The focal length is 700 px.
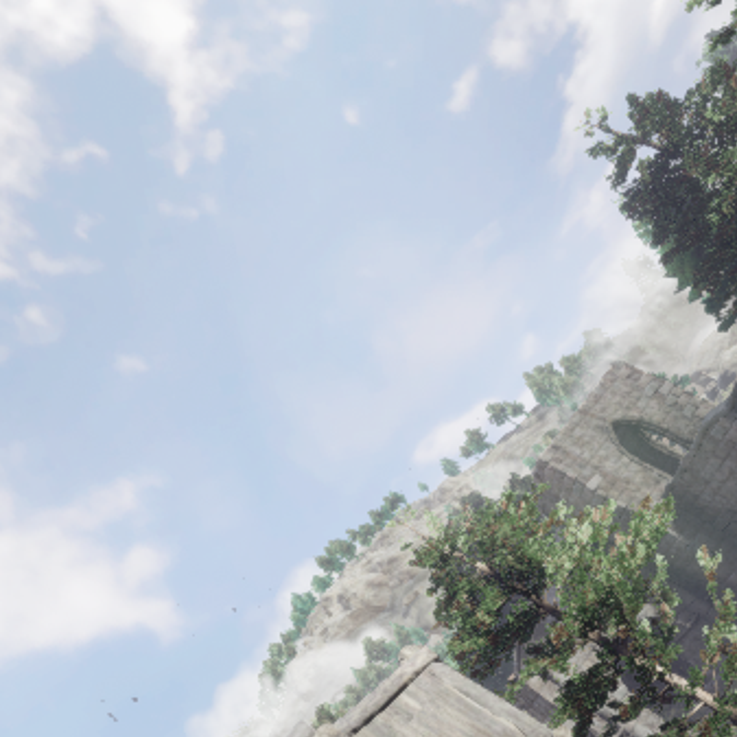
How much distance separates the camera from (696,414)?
2880cm

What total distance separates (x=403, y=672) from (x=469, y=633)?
356 cm

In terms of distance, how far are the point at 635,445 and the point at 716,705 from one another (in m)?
21.2

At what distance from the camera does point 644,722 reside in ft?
78.1

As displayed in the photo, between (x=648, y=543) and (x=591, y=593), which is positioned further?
(x=648, y=543)

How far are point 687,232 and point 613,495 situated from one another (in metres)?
9.72

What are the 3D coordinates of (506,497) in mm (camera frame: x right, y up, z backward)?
(2989, -2944, -15361)

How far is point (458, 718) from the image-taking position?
1141 centimetres

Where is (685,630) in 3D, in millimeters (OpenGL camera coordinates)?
(11959, -10080, -26035)

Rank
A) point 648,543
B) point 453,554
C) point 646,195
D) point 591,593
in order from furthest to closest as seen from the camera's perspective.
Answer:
point 646,195 → point 453,554 → point 648,543 → point 591,593

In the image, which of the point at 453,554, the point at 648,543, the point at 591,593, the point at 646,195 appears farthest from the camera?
the point at 646,195

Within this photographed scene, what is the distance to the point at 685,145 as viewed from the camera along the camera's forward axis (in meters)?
21.8

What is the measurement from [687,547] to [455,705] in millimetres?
17350

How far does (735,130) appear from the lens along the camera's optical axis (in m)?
21.8

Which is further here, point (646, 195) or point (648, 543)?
point (646, 195)

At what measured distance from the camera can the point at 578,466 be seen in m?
27.9

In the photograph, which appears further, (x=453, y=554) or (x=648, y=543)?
(x=453, y=554)

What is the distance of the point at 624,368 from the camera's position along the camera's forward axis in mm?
30488

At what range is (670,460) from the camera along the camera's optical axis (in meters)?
32.4

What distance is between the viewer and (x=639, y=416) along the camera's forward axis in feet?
95.0

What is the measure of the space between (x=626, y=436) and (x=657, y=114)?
16.0 meters

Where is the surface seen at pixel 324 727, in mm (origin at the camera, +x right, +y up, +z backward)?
(-631, -5255, -9412)

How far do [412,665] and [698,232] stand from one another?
1590cm
